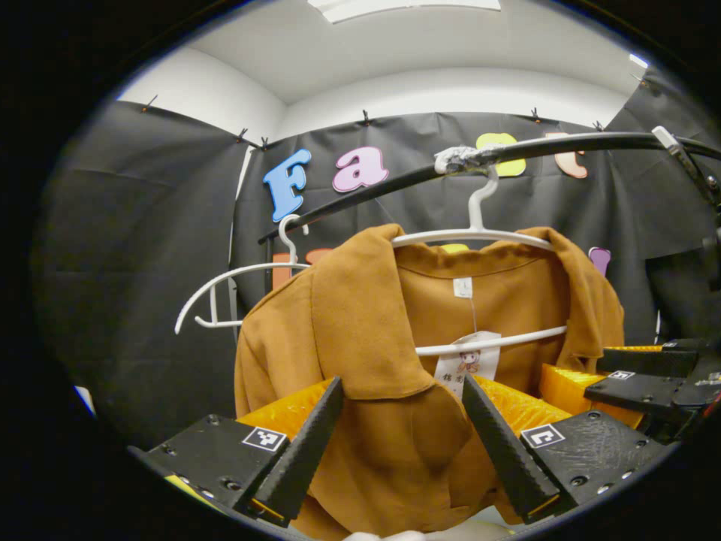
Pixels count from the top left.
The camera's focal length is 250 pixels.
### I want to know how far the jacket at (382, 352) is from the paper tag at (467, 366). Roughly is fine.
Best guess: 3 in.

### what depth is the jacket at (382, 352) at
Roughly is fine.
Maybe 5 in.

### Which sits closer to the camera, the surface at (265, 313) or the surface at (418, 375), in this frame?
The closer one is the surface at (418, 375).

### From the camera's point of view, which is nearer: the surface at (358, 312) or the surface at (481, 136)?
Pretty sure it's the surface at (358, 312).

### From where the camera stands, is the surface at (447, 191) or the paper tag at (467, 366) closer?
Pretty sure it's the paper tag at (467, 366).

